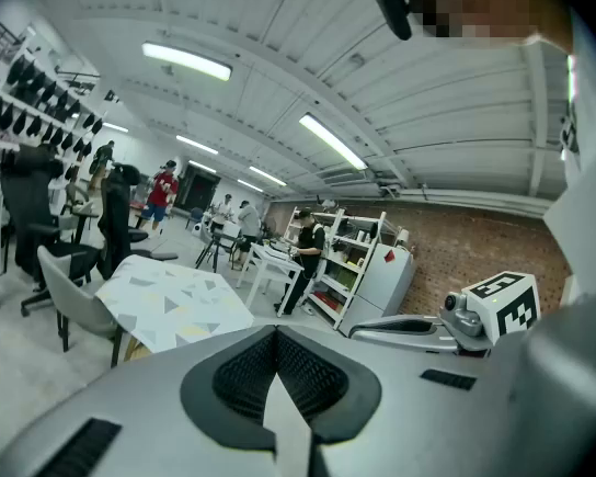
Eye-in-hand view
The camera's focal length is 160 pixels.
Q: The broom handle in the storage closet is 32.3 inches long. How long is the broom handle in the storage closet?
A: 32.3 inches
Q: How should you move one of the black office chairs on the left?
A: Push it gently by its backrest so it rolls along the floor, keeping clear of the furniture and people nearby.
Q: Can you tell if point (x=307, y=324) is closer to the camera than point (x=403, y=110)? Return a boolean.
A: False
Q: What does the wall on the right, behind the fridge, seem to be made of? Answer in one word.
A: Brick
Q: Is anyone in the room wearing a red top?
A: Yes, a person standing towards the left is wearing a red top.
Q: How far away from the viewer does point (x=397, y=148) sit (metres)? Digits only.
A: 2.11
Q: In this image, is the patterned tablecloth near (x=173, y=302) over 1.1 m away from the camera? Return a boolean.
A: False
